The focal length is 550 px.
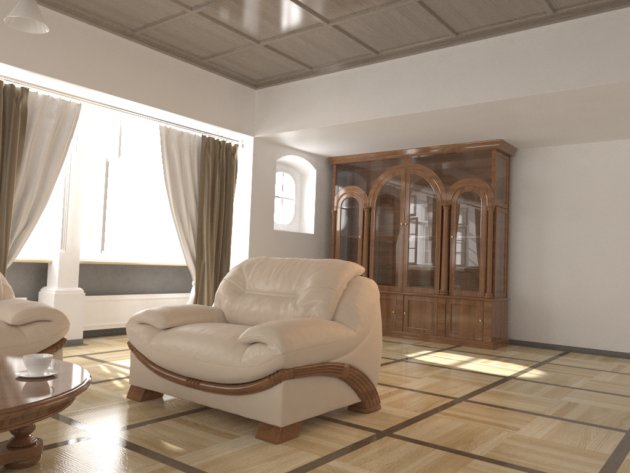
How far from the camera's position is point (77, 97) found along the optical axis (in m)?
4.76

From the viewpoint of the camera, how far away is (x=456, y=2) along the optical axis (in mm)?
4176

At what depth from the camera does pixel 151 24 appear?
478 centimetres

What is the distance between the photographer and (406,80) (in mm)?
5163

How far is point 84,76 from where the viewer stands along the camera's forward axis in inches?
185

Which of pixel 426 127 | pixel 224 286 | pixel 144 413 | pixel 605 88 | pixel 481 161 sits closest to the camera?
pixel 144 413

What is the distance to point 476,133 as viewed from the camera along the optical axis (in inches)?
229

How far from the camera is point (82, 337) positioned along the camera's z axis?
520 cm

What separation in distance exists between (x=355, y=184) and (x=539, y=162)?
7.35 ft

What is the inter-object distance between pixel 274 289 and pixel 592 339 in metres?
4.11

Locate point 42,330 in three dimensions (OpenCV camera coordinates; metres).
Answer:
(-1.60, 0.55, 3.21)

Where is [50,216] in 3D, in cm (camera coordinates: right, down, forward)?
(-241, -18, 497)

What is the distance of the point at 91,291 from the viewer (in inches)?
225

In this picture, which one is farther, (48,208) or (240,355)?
(48,208)

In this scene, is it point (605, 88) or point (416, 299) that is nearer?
point (605, 88)

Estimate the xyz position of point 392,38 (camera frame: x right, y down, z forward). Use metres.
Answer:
(0.69, -1.77, 4.89)

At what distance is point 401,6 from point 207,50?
204 centimetres

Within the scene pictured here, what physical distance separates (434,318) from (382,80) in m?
2.77

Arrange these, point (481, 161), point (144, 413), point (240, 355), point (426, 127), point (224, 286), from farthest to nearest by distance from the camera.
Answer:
point (481, 161) > point (426, 127) > point (224, 286) > point (144, 413) > point (240, 355)

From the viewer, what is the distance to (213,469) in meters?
2.26

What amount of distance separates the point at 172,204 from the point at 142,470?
374 centimetres

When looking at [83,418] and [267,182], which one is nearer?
[83,418]

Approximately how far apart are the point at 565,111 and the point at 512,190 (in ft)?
5.66
